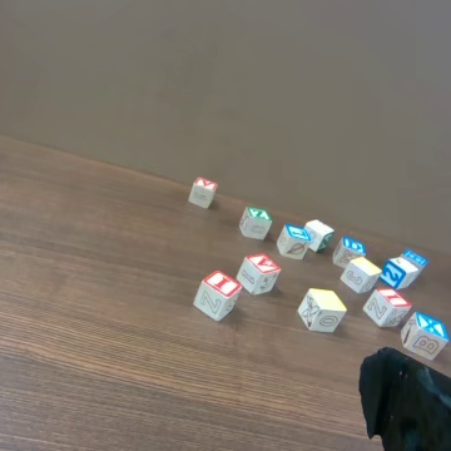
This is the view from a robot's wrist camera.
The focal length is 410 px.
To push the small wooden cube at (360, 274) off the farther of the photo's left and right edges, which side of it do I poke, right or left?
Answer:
Right.
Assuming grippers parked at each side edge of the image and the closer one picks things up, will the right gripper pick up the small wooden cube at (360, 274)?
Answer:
Yes.
